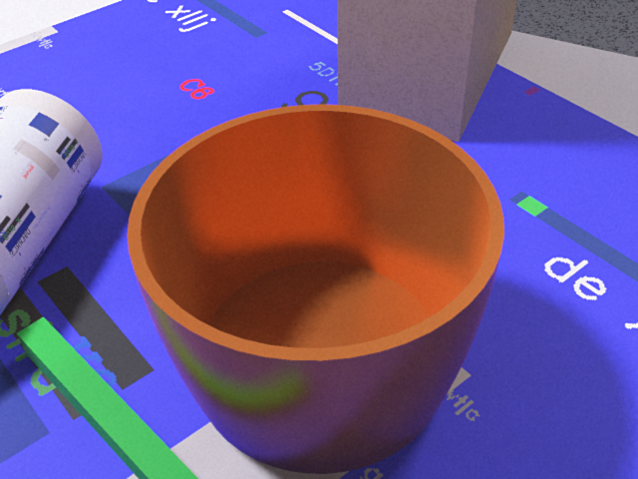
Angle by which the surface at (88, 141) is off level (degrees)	74
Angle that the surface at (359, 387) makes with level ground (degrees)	86
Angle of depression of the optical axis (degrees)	44
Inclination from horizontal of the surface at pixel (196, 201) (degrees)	85
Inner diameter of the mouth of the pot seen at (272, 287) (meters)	0.126
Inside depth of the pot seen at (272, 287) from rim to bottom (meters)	0.081
